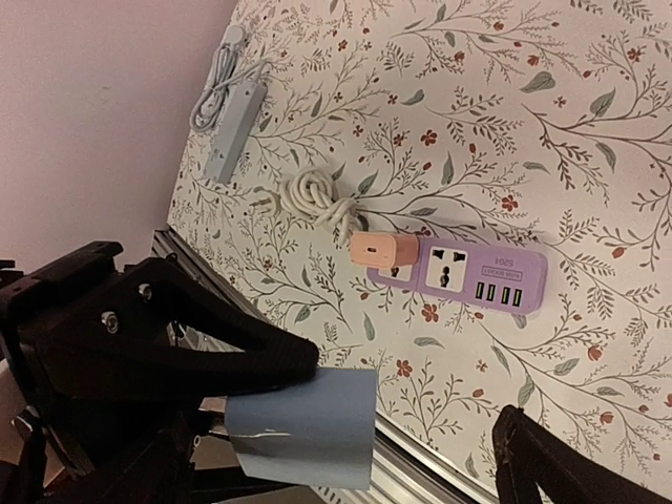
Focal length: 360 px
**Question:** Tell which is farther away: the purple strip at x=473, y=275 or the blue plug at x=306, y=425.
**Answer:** the purple strip

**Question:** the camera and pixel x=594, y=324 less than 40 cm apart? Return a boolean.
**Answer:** true

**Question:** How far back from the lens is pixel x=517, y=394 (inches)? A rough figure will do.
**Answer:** about 10 in

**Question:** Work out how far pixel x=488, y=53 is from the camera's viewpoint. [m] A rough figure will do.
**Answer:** about 0.29 m

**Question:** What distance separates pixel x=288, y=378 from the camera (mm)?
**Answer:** about 94 mm

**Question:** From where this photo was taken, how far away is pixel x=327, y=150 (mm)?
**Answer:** about 424 mm

